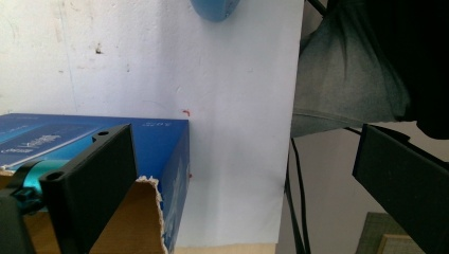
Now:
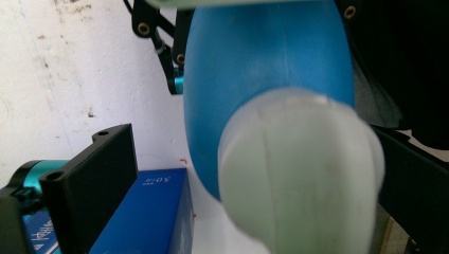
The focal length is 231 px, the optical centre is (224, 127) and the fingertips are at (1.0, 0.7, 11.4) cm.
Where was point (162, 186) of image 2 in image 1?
[162, 129]
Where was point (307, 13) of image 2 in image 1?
out of view
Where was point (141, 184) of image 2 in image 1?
[140, 125]
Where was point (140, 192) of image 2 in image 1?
[139, 129]
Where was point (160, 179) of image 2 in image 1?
[161, 123]
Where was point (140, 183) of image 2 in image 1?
[139, 124]
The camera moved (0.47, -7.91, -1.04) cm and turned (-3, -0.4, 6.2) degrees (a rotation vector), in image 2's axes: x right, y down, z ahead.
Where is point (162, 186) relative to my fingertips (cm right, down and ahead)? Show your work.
In image 1: (162, 129)
Lens distortion: small
With the camera's turn undone = (162, 129) rotated by (3, 0.4, -6.2) degrees = (164, 124)
Shift in y = 124 - 186 = -62 px
Pixels from centre = 124 - 127 = -3 px
Depth = (focal length * move down - pixels from centre * move ahead) / shift = (231 * (-7.91) - (-3) * (-1.04)) / (-62) = (-1827.21 - 3.12) / (-62) = -1830.33 / (-62) = 29.5 cm
Right of the camera = (x - centre x) * depth / focal length = (162 - 224) * 29.5 / 231 = -7.9 cm
Down from the camera = (y - centre y) * depth / focal length = (186 - 127) * 29.5 / 231 = 7.5 cm
From the fingertips = (right, down, depth) - fingertips = (-7.9, 7.5, 29.5) - (1.0, 0.7, 11.4) = (-8.9, 6.8, 18.1) cm
Would closing now pinch that exact spot? no
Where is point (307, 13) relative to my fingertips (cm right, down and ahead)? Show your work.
In image 1: out of view, so can't triangulate
Depth by eye: about 7.5 cm
Right of the camera = (x - centre x) * depth / focal length = (307 - 224) * 7.5 / 231 = 2.7 cm
Down from the camera = (y - centre y) * depth / focal length = (13 - 127) * 7.5 / 231 = -3.7 cm
From the fingertips = (right, down, depth) - fingertips = (2.7, -3.7, 7.5) - (1.0, 0.7, 11.4) = (1.7, -4.4, -3.9) cm
Would closing now pinch that exact spot? no
